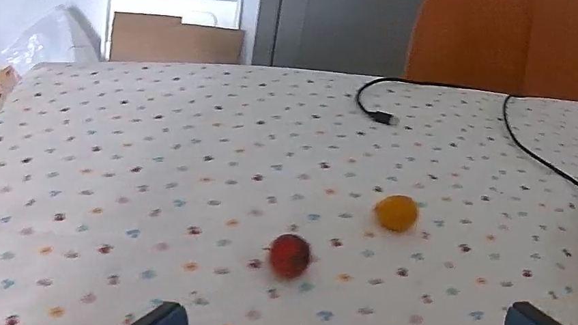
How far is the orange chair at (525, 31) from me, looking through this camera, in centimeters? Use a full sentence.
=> Seen from the camera, the orange chair at (525, 31) lies at a depth of 81.6 centimeters.
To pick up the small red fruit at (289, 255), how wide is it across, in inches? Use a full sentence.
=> The real width of the small red fruit at (289, 255) is roughly 1.0 inches.
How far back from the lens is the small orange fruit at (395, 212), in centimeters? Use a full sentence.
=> The camera sees the small orange fruit at (395, 212) at a depth of 33.8 centimeters.
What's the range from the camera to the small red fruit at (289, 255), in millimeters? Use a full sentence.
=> Along the camera's viewing axis, the small red fruit at (289, 255) is 277 millimeters out.
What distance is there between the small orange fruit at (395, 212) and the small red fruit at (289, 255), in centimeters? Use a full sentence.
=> From the small orange fruit at (395, 212) to the small red fruit at (289, 255) it is 9.0 centimeters.
